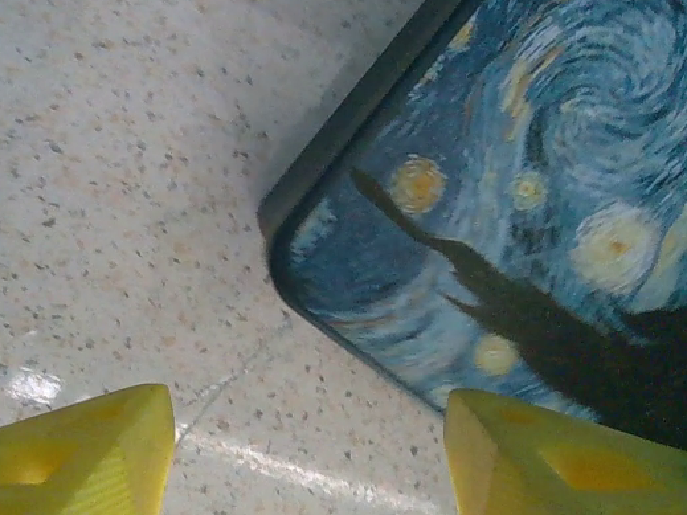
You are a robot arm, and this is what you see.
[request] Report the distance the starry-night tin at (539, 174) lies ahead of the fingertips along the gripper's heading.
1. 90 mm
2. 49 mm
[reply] 2
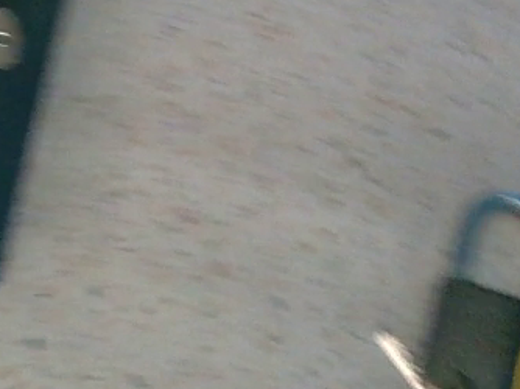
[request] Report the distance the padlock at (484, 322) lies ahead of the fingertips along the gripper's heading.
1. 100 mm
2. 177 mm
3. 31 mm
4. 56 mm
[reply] 4
